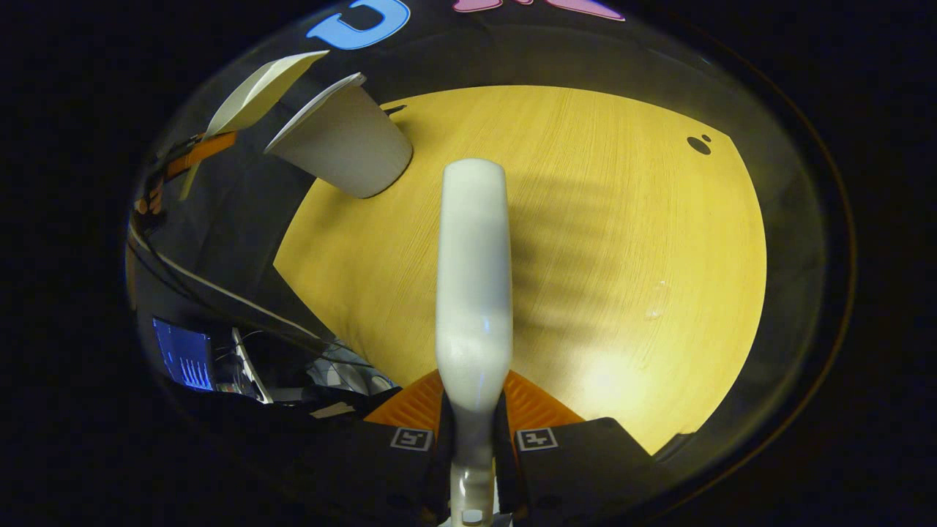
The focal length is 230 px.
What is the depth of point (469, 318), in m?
0.10
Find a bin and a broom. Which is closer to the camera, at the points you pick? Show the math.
Bin: pixel (344, 147), depth: about 27.2 cm
Broom: pixel (473, 293), depth: about 9.8 cm
Depths: 9.8 < 27.2
Closer: broom
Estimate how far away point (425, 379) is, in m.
0.12
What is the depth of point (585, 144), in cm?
27.1
